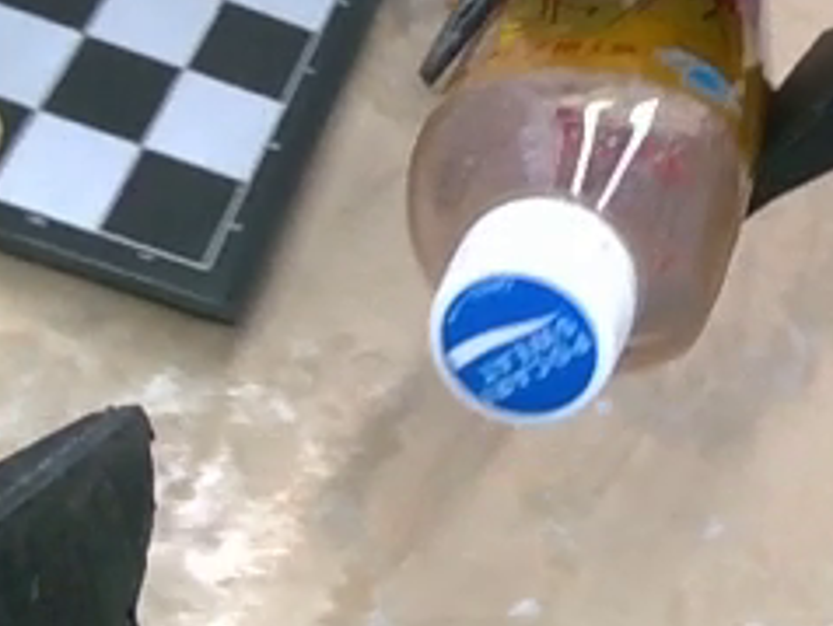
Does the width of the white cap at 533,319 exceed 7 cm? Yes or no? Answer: No
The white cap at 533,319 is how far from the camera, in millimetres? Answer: 207 mm
